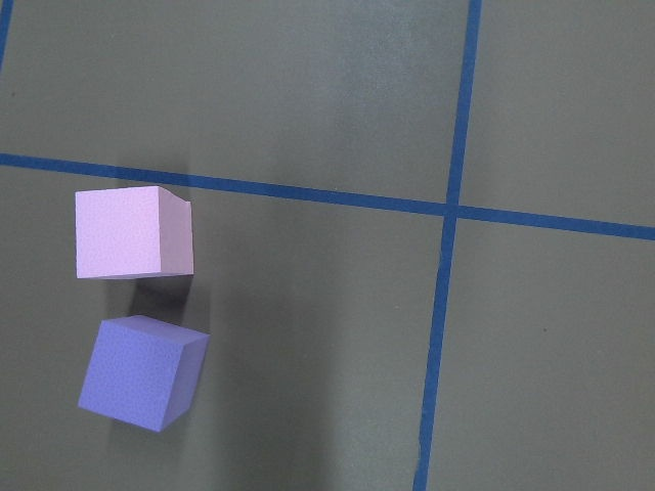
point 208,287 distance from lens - 38.5 centimetres
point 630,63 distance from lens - 37.5 centimetres
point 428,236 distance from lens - 37.6 centimetres
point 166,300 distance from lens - 38.6 centimetres
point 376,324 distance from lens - 37.5 centimetres
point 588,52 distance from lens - 37.7 centimetres
